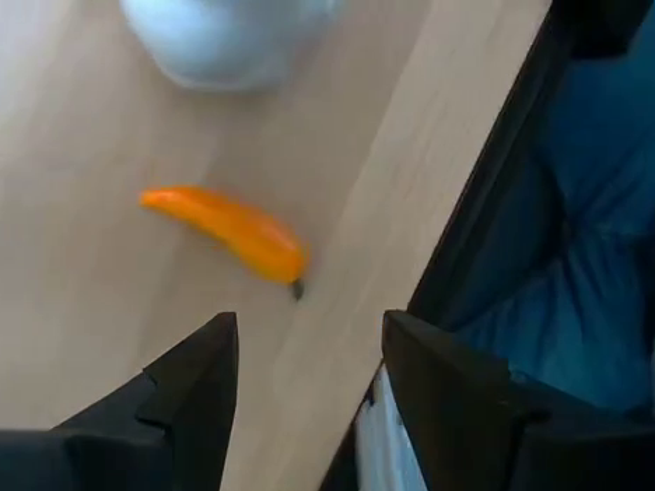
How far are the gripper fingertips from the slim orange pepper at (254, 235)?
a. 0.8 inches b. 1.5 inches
b. 1.5 inches

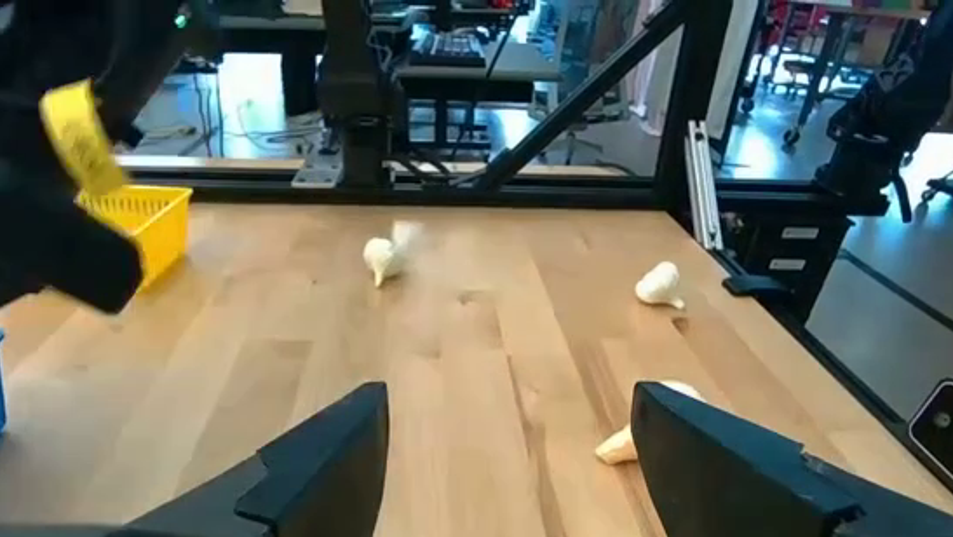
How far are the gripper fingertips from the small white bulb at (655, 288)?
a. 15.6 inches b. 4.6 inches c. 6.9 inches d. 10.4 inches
a. 15.6 inches

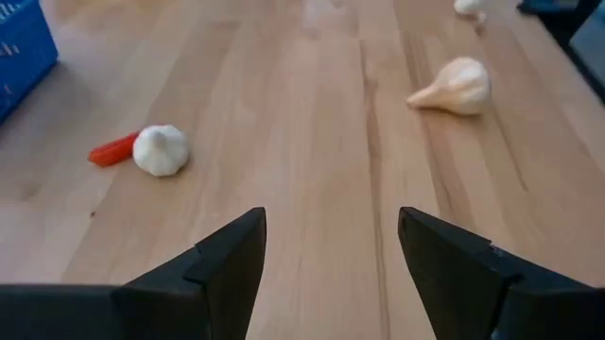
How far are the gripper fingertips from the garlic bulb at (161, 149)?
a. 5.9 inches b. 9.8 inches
a. 5.9 inches

